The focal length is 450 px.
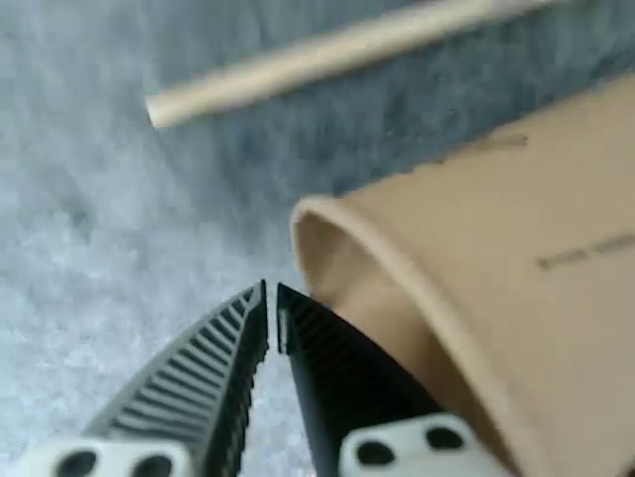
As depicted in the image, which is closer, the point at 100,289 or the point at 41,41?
the point at 41,41

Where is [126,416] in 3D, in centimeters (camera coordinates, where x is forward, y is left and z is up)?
(8.3, 3.3, -3.3)

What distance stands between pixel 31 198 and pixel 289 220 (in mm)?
64

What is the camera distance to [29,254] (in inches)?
4.72

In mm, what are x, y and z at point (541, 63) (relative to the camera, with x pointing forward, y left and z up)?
(111, -57, 42)

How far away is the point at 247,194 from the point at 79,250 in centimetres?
4.8

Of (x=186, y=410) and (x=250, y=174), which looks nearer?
(x=186, y=410)

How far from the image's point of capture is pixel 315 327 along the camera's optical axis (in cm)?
10.8

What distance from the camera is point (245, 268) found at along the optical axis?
0.134 meters

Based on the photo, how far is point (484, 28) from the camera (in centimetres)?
10.3

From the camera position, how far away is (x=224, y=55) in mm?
98

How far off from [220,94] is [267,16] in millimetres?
20

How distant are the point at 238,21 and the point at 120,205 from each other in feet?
0.177

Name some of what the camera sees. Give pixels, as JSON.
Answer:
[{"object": "tipped paper cup", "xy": [476, 258]}]

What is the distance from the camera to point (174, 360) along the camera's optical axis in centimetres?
9.8

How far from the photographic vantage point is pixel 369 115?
0.366ft

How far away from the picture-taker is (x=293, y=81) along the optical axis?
0.104 metres
